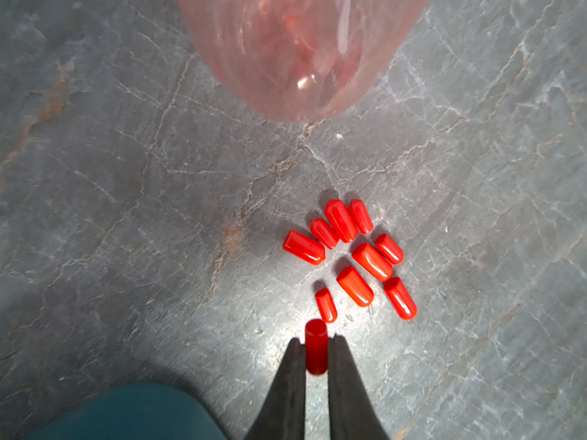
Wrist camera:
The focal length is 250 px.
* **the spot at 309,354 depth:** 8.7 centimetres.
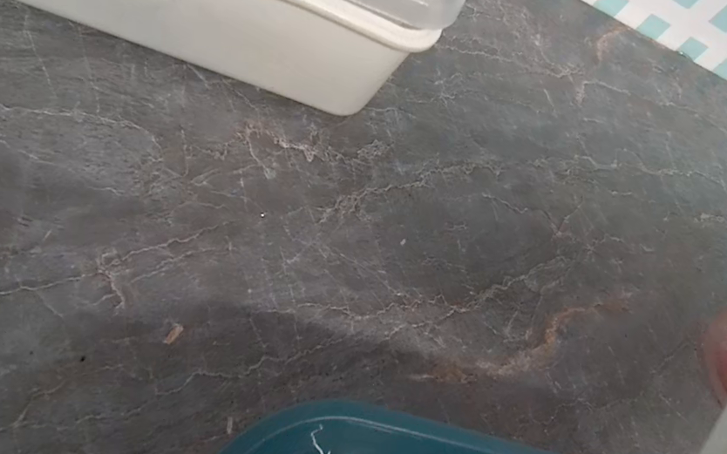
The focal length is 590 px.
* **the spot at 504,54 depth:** 41.1 centimetres.
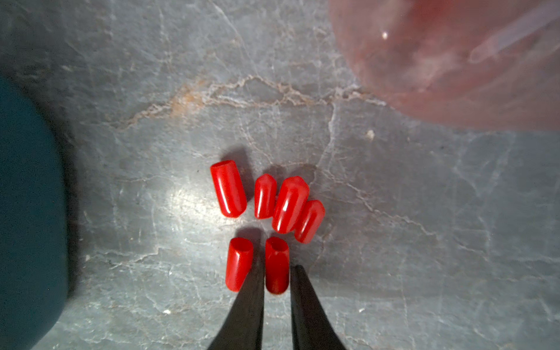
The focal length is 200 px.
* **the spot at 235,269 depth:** 9.2 centimetres.
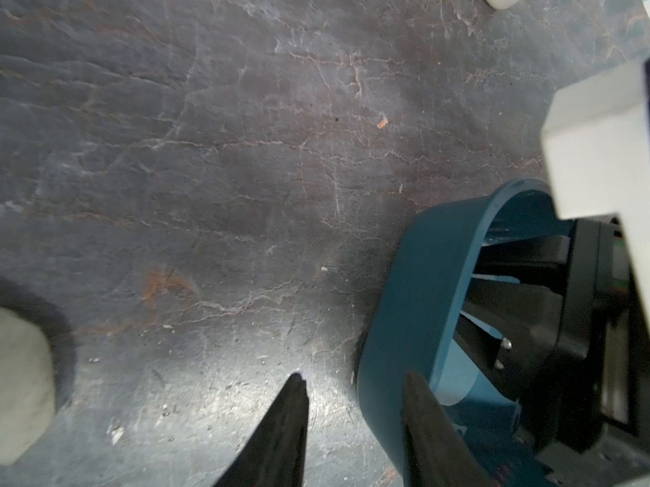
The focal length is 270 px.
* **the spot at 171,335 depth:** 12.4 centimetres.
